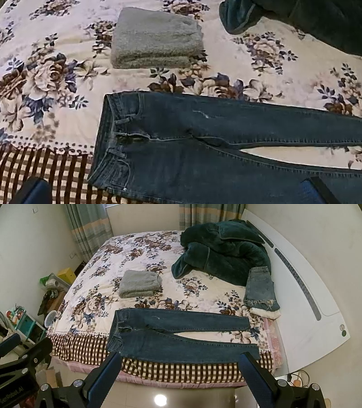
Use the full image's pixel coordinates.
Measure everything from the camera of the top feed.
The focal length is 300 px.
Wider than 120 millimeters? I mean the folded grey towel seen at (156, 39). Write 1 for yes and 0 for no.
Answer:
1
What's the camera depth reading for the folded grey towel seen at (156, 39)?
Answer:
951 millimeters
